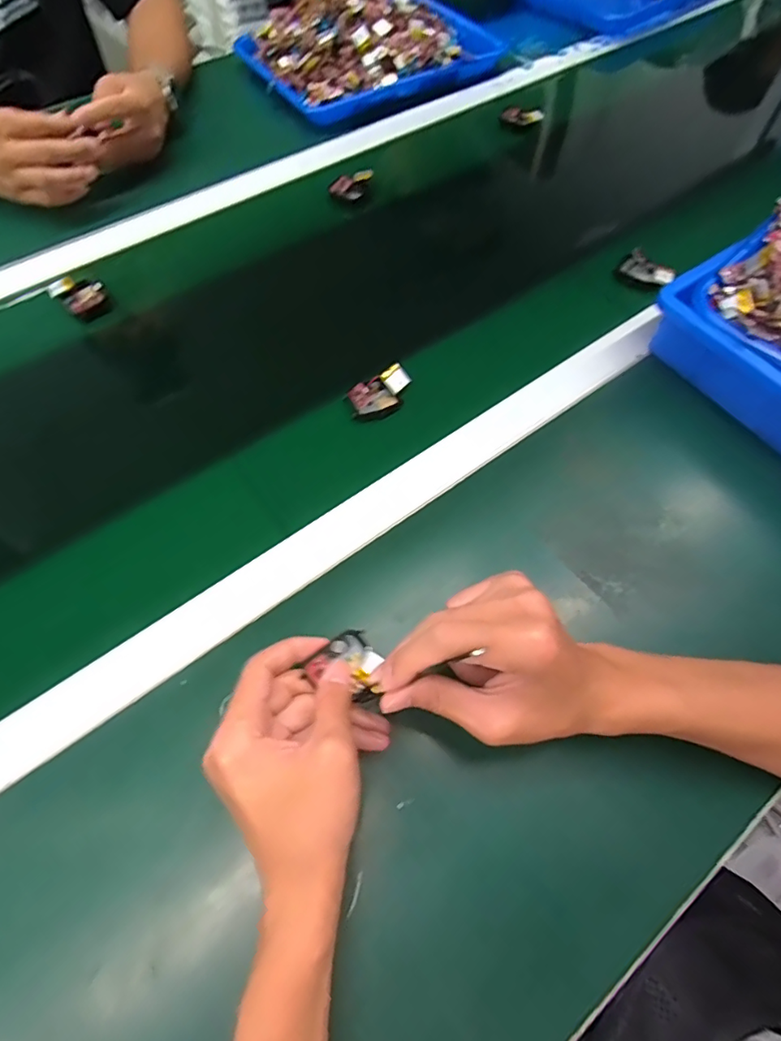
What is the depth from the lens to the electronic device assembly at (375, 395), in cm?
46.5
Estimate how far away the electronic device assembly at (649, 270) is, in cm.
55.0
